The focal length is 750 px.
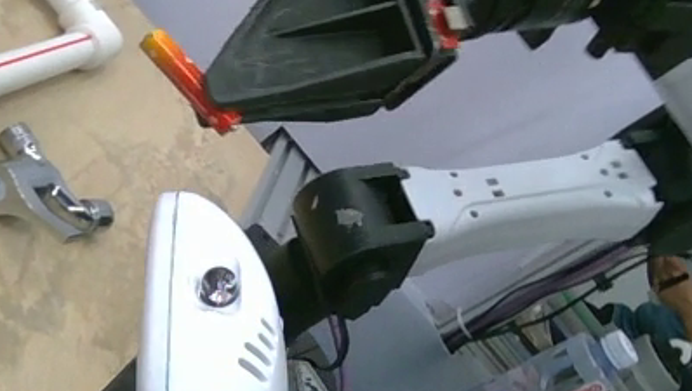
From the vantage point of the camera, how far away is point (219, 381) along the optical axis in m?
0.09

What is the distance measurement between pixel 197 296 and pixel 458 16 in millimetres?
211

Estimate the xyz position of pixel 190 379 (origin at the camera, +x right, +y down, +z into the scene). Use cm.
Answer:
(-1.9, 2.2, 8.8)

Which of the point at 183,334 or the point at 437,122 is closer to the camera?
the point at 183,334

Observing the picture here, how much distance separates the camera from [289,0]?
0.909 ft

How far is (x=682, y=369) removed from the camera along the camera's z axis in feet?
4.97

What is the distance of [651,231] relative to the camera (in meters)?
0.57

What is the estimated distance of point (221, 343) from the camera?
0.09 m

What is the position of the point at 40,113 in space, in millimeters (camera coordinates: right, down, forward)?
(-206, -55, 489)

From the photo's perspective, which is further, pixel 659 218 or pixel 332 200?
pixel 659 218

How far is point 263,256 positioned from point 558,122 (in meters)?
0.36

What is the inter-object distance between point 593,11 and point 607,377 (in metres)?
0.42

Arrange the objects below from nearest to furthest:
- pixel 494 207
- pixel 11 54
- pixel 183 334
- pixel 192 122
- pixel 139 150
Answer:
pixel 183 334 → pixel 11 54 → pixel 494 207 → pixel 139 150 → pixel 192 122

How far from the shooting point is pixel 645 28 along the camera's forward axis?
36.3 cm

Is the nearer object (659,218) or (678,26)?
(678,26)

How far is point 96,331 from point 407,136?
466 mm

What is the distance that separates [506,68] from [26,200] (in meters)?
0.52

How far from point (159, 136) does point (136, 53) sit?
0.10 m

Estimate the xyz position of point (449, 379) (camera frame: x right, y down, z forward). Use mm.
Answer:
(108, 199, 806)

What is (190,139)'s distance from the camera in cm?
64.2

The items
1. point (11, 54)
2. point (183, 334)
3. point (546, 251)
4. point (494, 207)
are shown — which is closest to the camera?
point (183, 334)

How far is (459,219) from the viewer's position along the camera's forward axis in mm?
500

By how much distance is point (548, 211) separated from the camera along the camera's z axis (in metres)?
0.53
